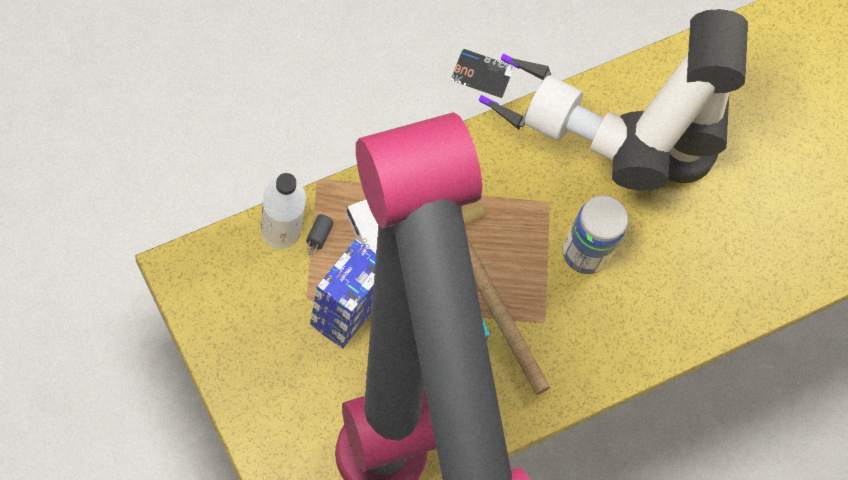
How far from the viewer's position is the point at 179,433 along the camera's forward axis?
11.223 ft

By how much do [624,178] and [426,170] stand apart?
0.838 metres

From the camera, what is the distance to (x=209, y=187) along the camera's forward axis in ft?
11.834

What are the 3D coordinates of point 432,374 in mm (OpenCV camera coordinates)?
(9, 149, 2071)

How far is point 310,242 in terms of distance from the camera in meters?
2.879

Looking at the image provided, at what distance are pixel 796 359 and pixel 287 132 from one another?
1084mm

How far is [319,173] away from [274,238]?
799 mm

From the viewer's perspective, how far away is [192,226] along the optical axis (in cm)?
357.3

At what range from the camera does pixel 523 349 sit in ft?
9.352

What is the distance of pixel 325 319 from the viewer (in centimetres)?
278.3

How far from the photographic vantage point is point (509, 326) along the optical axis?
2.862m

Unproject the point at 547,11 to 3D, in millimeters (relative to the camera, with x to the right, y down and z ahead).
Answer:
(254, -469, 3839)

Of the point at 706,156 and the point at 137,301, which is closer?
the point at 706,156

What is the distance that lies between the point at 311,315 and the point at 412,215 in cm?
79.7

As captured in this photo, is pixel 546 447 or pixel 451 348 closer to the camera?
pixel 451 348

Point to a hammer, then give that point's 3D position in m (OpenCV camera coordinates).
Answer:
(502, 310), at (0.121, 0.108, 2.870)

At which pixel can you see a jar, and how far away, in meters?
[595,234], 2.800 meters

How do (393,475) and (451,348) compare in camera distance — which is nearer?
(451,348)

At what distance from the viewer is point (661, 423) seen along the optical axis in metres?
3.537
